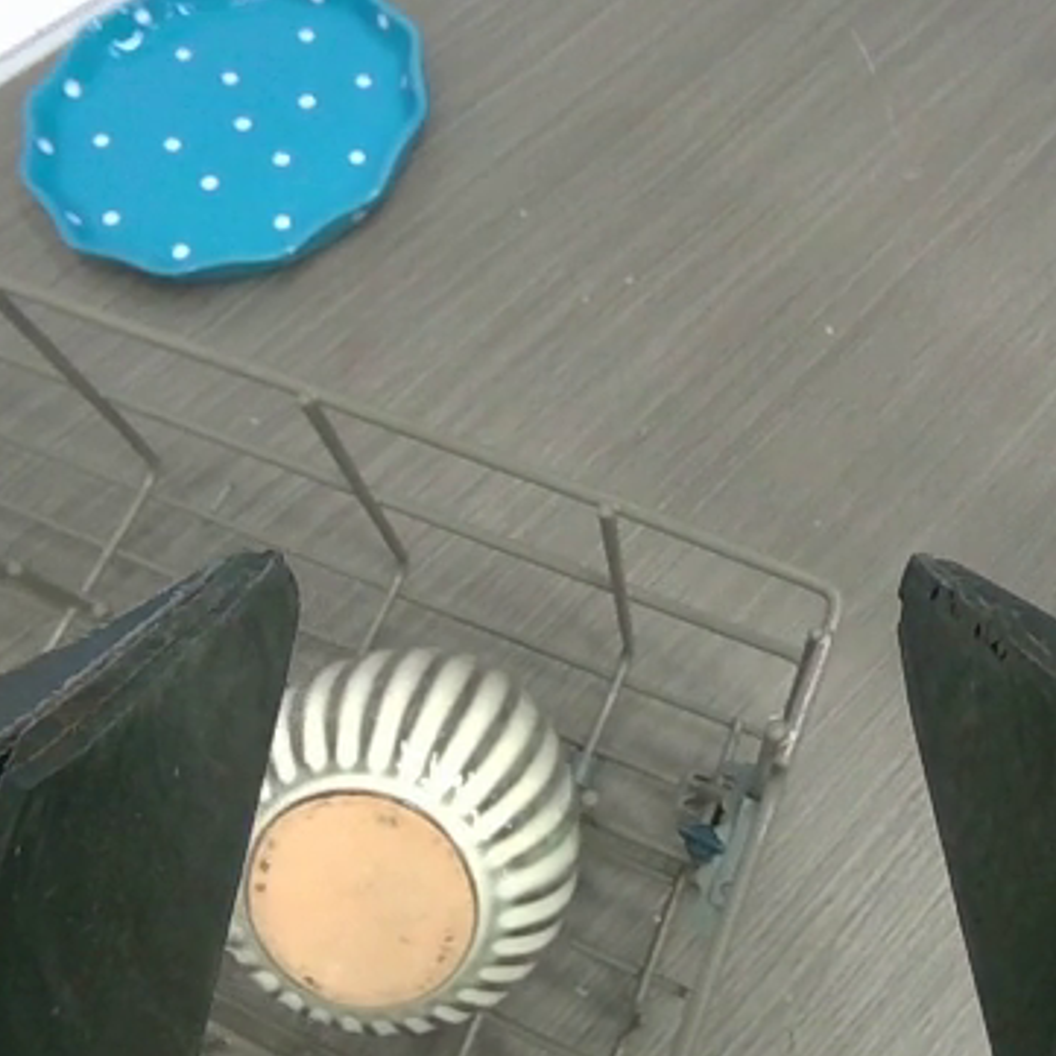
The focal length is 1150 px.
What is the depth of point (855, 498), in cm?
46.2
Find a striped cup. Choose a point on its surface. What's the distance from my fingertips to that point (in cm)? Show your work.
Where the fingertips would meet: pixel (593, 582), depth: about 14.9 cm
Striped cup: pixel (405, 838), depth: about 28.0 cm
Ahead = object depth - fingertip depth = 28.0 - 14.9 = 13.1 cm
Right of the fingertips: about -4.9 cm
Down from the fingertips: about 7.9 cm
Distance = sqrt(ahead^2 + right^2 + down^2) = sqrt(13.1^2 + (-4.9)^2 + 7.9^2) = 16.1 cm
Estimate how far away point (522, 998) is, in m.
0.384
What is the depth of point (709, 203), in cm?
53.4
